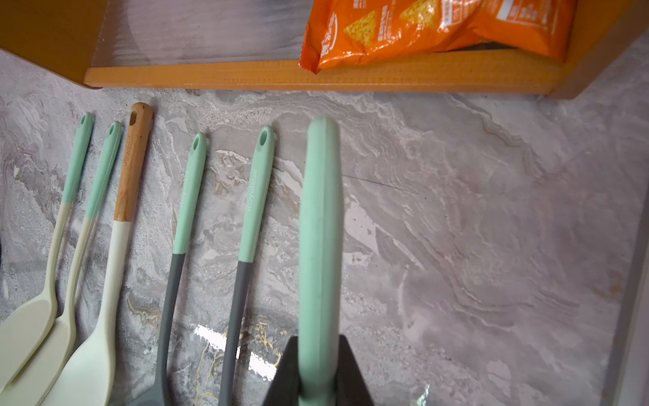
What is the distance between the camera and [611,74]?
146mm

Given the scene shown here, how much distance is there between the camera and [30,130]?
1.325ft

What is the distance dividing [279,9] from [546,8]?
0.663 ft

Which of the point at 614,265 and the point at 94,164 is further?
the point at 94,164

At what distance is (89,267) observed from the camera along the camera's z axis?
0.30 m

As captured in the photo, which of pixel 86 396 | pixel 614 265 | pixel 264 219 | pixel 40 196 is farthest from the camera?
pixel 40 196

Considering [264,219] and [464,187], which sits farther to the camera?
[264,219]

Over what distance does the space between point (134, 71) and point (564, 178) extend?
1.281ft

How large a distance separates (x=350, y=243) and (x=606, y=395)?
14.8 centimetres

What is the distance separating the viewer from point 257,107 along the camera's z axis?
0.23 meters

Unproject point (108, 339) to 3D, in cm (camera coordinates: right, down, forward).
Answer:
(-22.5, 13.2, 25.2)

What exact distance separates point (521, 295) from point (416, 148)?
10.2 cm

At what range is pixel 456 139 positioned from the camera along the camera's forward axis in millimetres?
170

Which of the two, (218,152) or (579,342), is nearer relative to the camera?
(579,342)

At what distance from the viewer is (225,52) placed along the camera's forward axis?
0.841ft

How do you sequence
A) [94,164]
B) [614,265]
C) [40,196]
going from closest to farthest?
[614,265]
[94,164]
[40,196]

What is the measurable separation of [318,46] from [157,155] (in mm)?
217

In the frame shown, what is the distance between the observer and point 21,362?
0.876ft

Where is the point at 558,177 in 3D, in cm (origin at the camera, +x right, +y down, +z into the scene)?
(13.2, -1.3, 14.9)

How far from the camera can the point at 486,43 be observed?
0.501 feet

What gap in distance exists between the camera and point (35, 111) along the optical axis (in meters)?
0.41

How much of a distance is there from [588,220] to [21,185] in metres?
0.68

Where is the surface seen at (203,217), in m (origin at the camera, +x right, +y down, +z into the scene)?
(-0.118, 0.013, 0.241)
